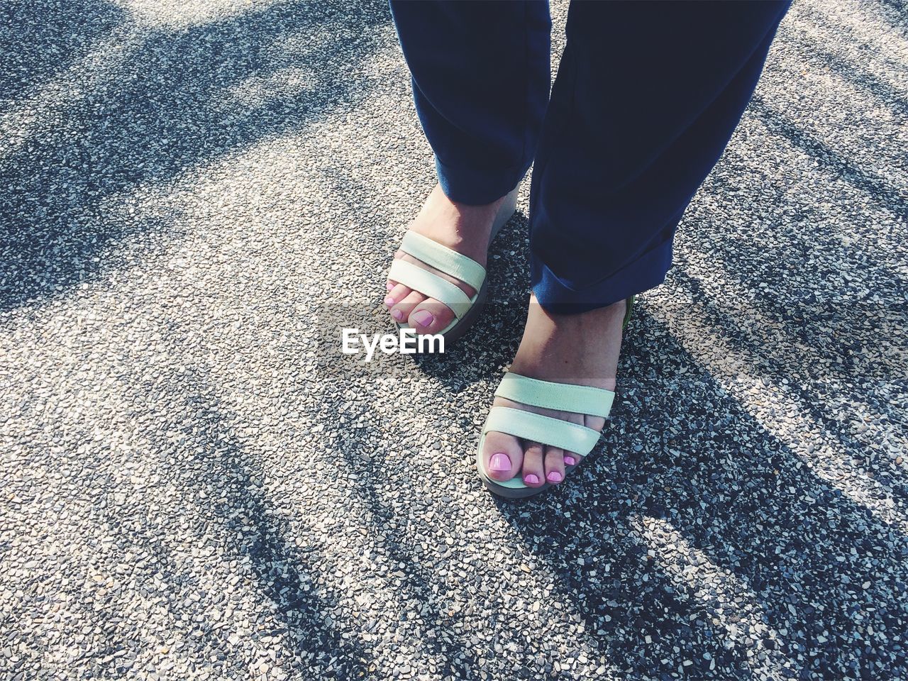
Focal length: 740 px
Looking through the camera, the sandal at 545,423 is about fifty-seven centimetres away.
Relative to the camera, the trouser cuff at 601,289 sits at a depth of fifty-seven centimetres.
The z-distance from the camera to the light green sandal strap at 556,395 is fifty-eight centimetres.
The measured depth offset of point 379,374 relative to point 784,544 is ten centimetres.
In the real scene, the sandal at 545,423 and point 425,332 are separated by fourteen centimetres, point to point.
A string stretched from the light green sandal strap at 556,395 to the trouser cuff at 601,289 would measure nine centimetres.
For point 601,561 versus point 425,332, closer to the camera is point 601,561.
